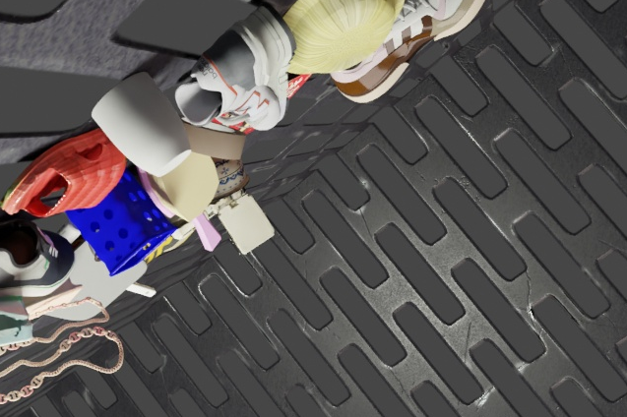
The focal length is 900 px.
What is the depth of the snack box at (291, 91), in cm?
130.8
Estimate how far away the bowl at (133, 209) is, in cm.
124.6
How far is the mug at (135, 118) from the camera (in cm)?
91.9
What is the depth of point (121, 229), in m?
1.072
